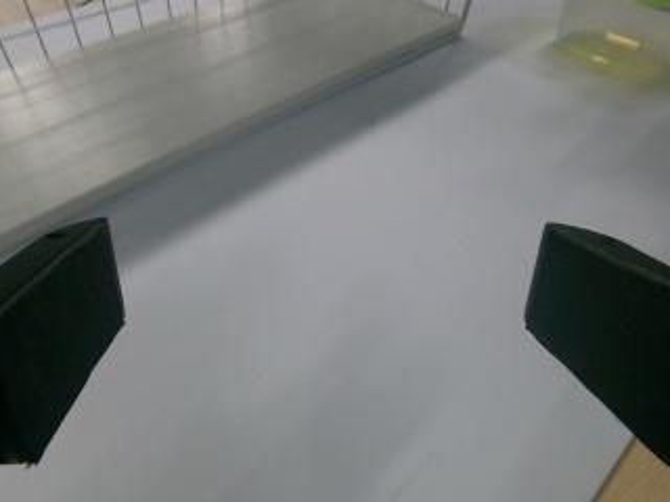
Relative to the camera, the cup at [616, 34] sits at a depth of 14.2 inches.
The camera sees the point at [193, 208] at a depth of 9.4 inches.
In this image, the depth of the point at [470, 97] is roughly 13.1 inches.
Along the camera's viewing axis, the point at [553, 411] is 7.3 inches out.
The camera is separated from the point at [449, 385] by 7.4 inches.
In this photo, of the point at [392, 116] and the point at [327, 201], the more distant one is the point at [392, 116].
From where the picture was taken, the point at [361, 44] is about 13.4 inches away.
